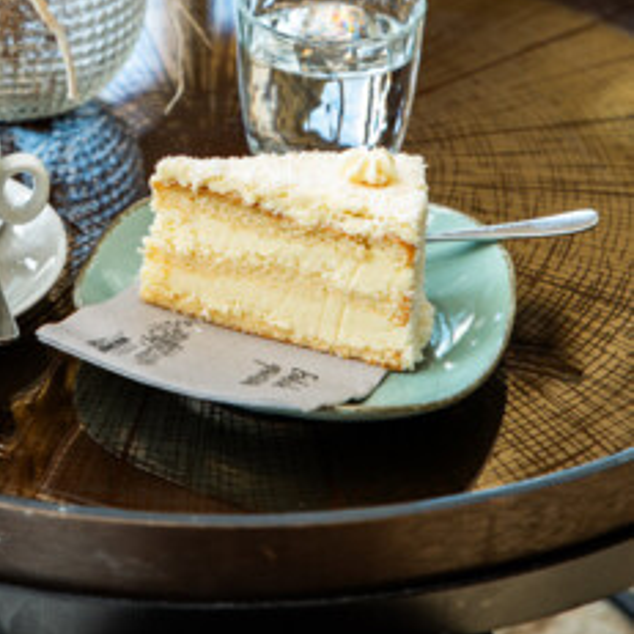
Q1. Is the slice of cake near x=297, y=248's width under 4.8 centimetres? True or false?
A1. false

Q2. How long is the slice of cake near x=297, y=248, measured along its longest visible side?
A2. 11.8 centimetres

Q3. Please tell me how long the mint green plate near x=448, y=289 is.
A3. 18.5 centimetres

